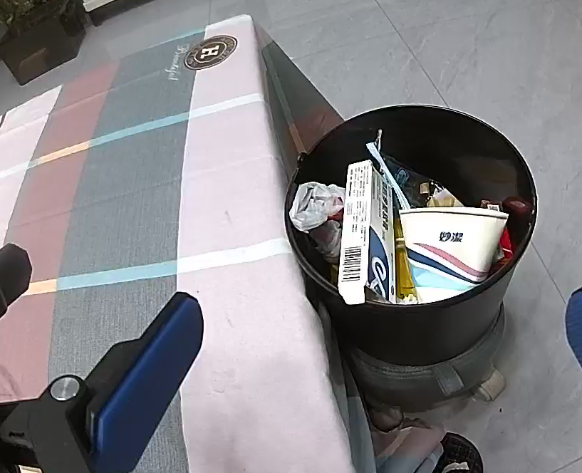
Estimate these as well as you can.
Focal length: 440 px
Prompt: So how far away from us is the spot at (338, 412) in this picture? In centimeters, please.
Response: 30.0 cm

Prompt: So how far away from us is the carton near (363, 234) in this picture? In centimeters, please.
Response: 34.9 cm

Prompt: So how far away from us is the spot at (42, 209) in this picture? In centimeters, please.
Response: 49.8 cm

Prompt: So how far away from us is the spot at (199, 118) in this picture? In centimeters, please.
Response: 50.6 cm

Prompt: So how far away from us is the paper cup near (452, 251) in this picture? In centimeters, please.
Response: 33.8 cm

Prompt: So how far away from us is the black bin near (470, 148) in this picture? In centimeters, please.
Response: 40.9 cm

